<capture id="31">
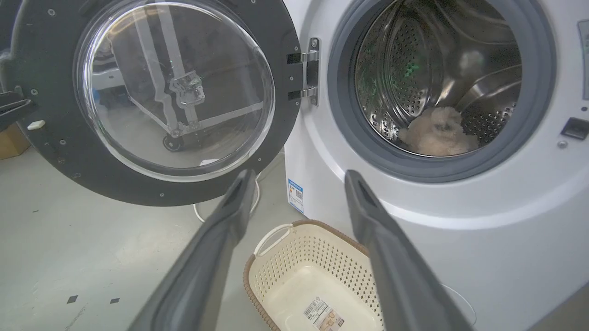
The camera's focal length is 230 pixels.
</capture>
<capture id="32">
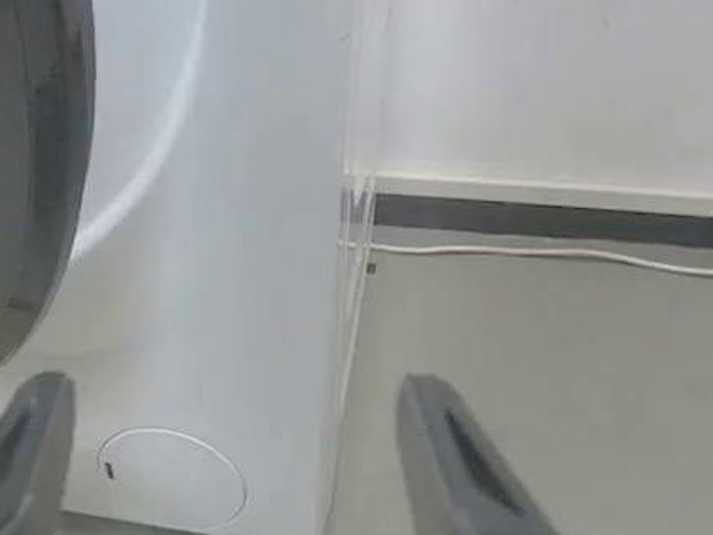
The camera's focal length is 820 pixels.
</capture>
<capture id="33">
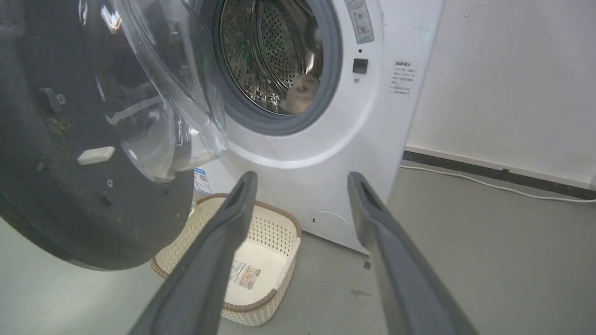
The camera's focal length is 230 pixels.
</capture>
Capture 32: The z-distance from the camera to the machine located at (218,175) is 17.2 inches.
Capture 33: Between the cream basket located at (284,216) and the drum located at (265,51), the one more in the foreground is the cream basket.
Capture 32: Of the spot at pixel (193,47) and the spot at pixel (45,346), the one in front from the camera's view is the spot at pixel (193,47).
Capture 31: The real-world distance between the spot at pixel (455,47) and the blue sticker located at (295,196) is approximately 24.4 inches.
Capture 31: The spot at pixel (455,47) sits 23.1 inches from the camera.
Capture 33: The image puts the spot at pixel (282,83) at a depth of 33.8 inches.
